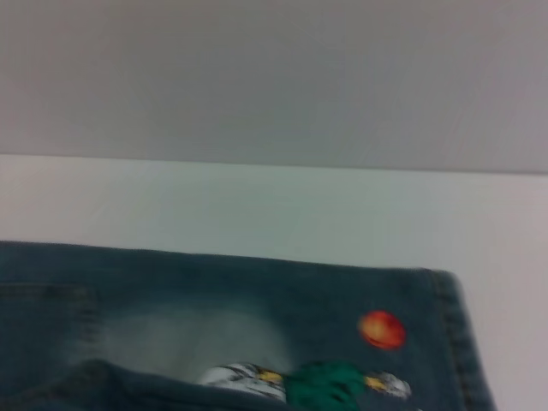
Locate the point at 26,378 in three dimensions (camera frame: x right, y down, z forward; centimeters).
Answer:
(-16.3, 11.1, 33.7)

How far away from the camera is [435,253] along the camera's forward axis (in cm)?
39.4

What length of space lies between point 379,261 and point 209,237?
13.6cm

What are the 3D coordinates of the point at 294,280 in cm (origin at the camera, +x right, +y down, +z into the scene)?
(1.1, 5.4, 38.3)

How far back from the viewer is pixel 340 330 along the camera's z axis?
0.352 metres

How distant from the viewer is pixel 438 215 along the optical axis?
422mm

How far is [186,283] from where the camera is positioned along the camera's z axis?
386 mm

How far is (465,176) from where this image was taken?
1.482 feet

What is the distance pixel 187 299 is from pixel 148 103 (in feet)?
0.548

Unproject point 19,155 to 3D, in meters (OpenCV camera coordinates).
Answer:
(-0.253, -0.050, 0.508)

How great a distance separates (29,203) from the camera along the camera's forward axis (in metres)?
0.459

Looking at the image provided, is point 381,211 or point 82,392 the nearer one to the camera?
point 82,392

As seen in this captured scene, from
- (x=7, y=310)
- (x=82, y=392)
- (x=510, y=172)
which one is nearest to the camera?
(x=82, y=392)

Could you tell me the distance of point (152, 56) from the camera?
0.388 metres

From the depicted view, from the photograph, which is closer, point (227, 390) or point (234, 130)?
point (227, 390)

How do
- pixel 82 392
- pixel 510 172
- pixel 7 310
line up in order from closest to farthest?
pixel 82 392 → pixel 7 310 → pixel 510 172

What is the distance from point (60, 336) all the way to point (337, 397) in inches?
7.55

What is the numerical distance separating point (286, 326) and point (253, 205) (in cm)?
12.2

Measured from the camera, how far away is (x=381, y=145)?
0.442m

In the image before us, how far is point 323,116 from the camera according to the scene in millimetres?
421

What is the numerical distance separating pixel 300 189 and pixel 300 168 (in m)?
0.028

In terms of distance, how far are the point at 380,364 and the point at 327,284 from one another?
0.070m

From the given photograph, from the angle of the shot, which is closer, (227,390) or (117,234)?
(227,390)
